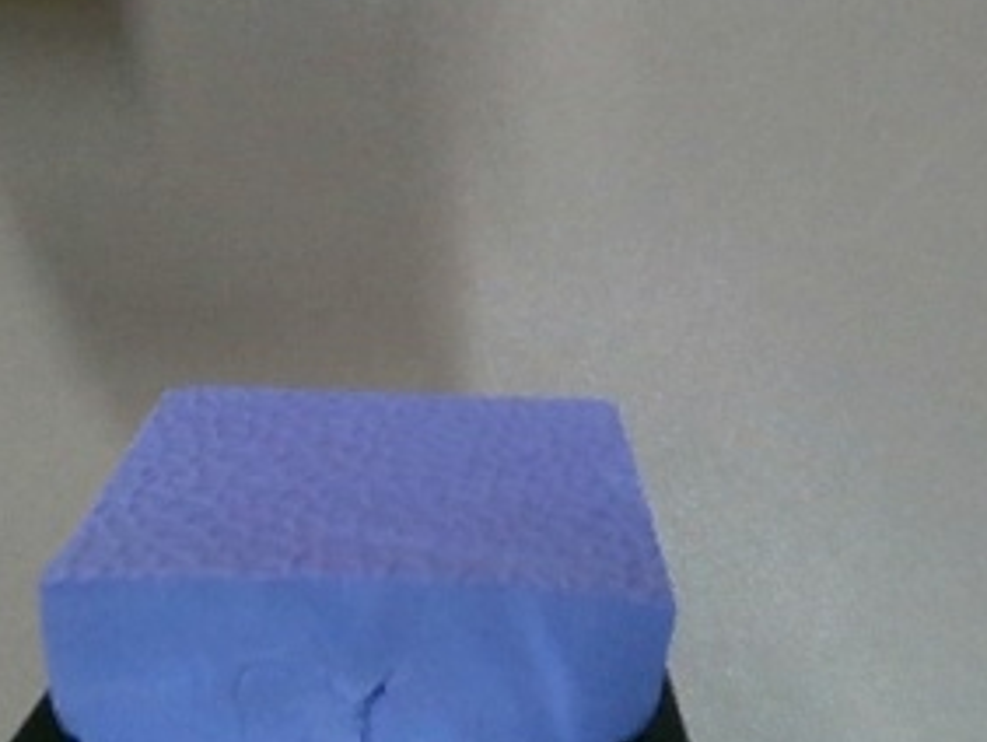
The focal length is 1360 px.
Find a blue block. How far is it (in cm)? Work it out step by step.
Position in the image: (358, 628)
Opposite edges: (68, 726), (638, 726)
Apparent span = 638 - 68 = 570 px
Real span ≈ 5.5 cm
Depth = focal length · real span / apparent span = 1360 · 5.5 / 570 = 13.1 cm
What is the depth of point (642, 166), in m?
0.25
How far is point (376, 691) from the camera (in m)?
0.13
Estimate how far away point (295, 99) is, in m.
0.25
